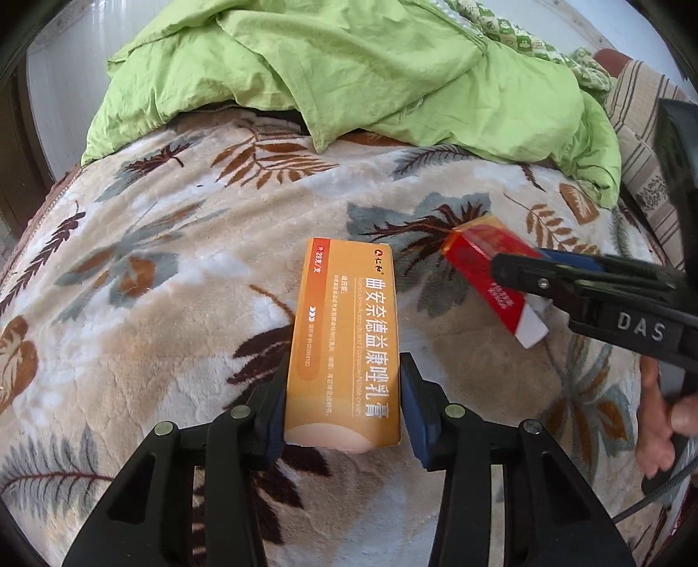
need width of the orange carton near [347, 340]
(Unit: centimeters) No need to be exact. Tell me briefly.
The width of the orange carton near [347, 340] is 4 cm.

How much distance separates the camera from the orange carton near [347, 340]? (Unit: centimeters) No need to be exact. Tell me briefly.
The depth of the orange carton near [347, 340] is 11 cm.

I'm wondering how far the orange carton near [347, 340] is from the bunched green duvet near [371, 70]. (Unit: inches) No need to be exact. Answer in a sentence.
distance from the bunched green duvet near [371, 70] to the orange carton near [347, 340] is roughly 12 in

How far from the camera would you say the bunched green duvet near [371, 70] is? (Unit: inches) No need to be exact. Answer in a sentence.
From the viewpoint of this photo, the bunched green duvet near [371, 70] is 9 in away.

